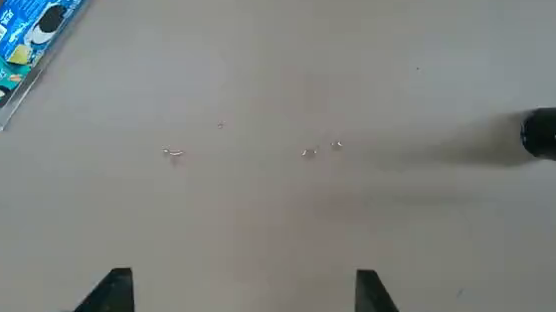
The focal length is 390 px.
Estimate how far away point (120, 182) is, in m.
0.655
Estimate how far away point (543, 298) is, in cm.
68.1
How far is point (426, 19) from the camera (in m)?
0.626
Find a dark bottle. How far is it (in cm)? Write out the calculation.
Location: (551, 132)
Edges: (552, 108), (552, 159)
Apparent size = 159 - 108 = 51 px
True size: about 8.0 cm
Distance = focal length * true size / apparent size = 390 * 8.0 / 51 = 61.2 cm
